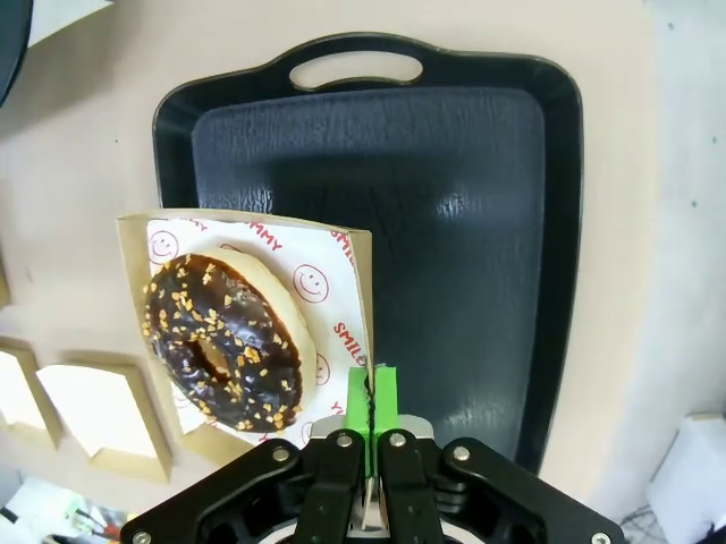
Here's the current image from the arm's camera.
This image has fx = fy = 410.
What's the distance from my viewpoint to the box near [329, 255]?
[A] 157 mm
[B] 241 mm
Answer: [A]
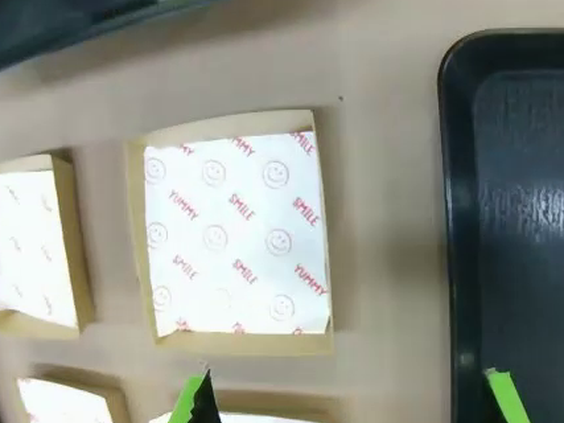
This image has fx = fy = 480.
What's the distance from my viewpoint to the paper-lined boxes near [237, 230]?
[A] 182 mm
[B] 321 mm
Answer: [B]
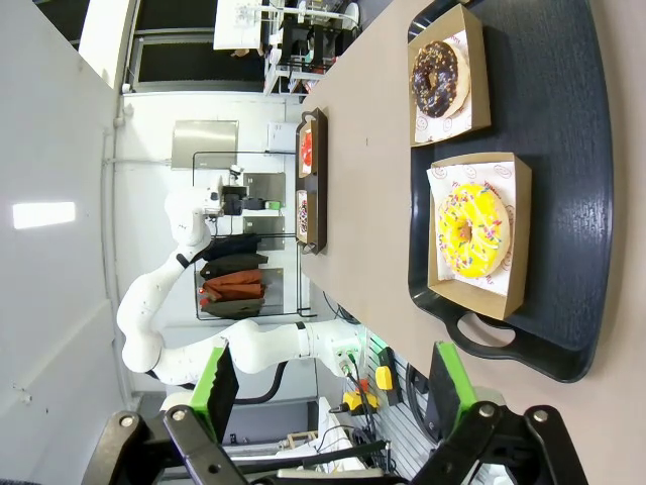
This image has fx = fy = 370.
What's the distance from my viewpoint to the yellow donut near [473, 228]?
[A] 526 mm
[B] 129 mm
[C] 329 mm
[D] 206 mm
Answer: [C]
